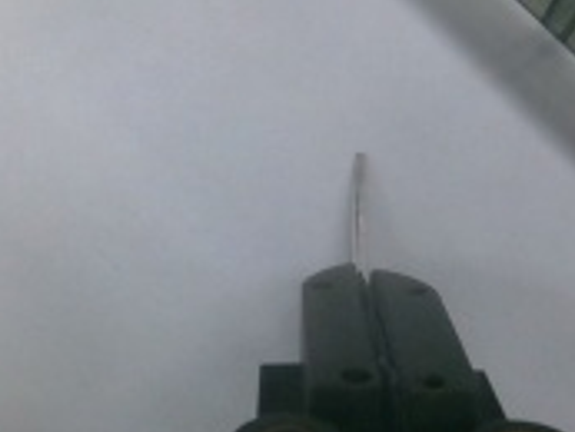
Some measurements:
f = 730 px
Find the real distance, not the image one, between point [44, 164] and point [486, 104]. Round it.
Around 0.08 metres.
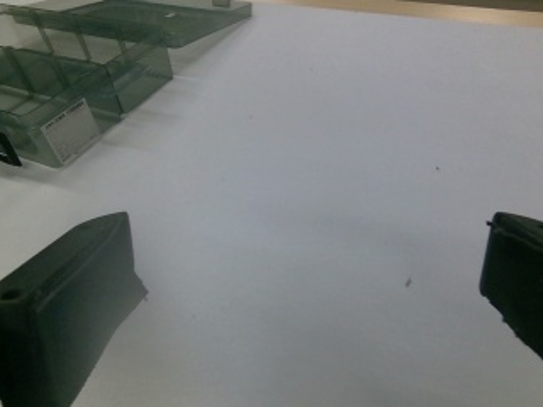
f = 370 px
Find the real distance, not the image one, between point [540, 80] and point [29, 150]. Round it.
Around 0.35 metres.
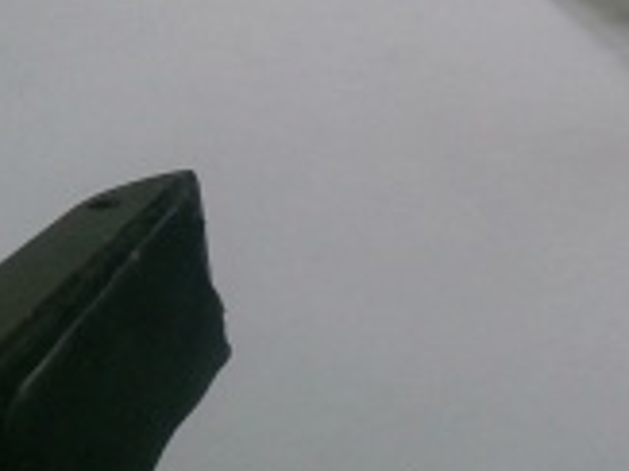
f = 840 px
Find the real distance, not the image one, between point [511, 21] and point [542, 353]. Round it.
Around 0.19 metres.
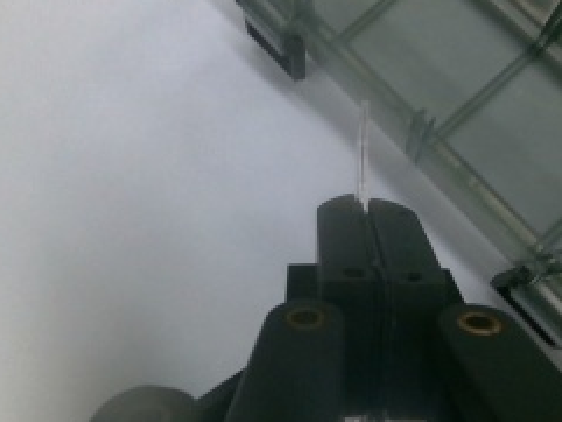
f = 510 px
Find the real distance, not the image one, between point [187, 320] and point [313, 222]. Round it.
Around 0.05 metres.
